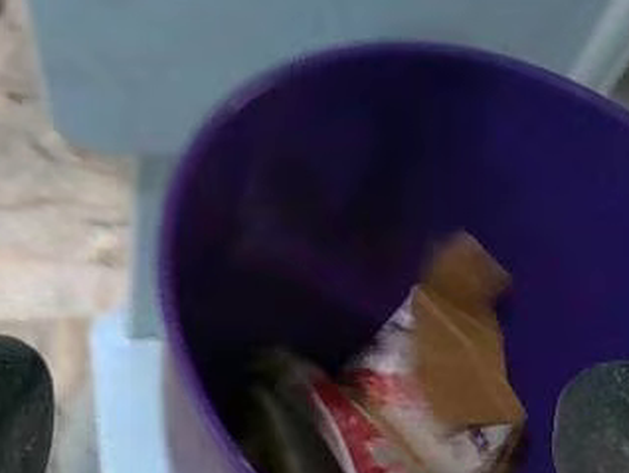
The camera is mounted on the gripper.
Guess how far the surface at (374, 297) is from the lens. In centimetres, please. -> 51.5
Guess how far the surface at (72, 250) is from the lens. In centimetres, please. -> 97.2
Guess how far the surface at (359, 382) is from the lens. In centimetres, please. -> 54.4
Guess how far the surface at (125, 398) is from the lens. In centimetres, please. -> 57.7
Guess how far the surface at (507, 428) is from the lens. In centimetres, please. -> 49.9
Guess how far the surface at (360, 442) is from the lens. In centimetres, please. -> 50.3
